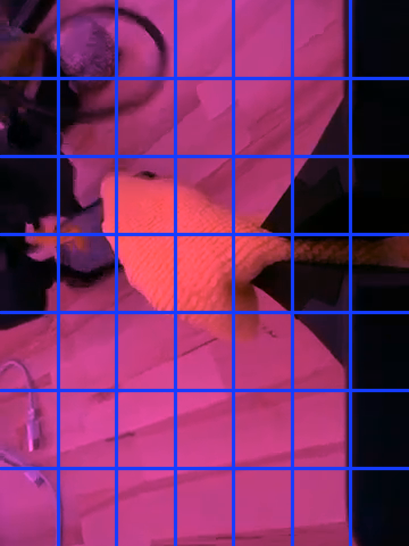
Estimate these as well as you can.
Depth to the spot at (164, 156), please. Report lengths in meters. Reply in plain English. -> The estimated depth of the spot at (164, 156) from the camera is 0.357 metres.
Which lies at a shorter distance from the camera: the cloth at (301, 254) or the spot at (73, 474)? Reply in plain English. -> In the depth comparison of the cloth at (301, 254) and the spot at (73, 474), the closer one is the cloth at (301, 254).
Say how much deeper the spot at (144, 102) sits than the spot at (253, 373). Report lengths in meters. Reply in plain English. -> The depth gap between the spot at (253, 373) and the farther spot at (144, 102) is 0.123 metres.
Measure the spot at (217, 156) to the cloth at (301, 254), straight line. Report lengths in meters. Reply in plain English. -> The estimated distance from the cloth at (301, 254) to the spot at (217, 156) is 0.250 metres.
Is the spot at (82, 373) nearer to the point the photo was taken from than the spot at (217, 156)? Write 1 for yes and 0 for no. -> 0
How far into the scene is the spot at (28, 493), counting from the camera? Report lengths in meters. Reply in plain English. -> The range from the camera to the spot at (28, 493) is 0.408 metres.
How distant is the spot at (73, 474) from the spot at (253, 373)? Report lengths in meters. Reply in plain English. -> A string stretched from the spot at (253, 373) to the spot at (73, 474) would measure 0.242 metres.
